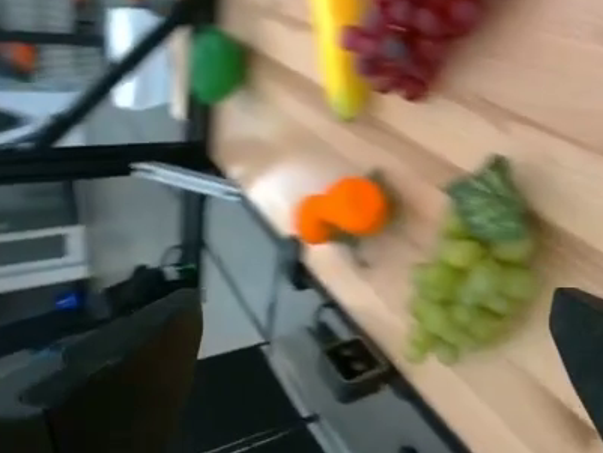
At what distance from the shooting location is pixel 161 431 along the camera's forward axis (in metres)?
0.089

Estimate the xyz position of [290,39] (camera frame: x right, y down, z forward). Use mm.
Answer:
(-10, -187, 486)

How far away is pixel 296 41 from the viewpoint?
47.8 centimetres

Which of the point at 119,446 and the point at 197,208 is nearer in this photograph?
the point at 119,446

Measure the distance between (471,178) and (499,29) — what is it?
0.091 metres

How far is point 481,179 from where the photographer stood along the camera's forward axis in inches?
10.69

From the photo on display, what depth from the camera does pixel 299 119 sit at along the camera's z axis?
1.618 ft

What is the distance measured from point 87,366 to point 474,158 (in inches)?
11.20

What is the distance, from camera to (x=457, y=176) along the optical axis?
32.3 centimetres

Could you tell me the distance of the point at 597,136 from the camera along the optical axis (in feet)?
0.782

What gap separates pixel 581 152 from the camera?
24.6 cm

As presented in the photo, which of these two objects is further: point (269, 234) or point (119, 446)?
point (269, 234)

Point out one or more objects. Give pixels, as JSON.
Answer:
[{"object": "banana", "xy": [334, 26]}]

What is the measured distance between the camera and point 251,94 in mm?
584

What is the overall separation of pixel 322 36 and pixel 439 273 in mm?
214

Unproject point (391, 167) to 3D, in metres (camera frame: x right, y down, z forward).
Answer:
(0.072, -0.046, 0.381)

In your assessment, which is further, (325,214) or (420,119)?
(325,214)
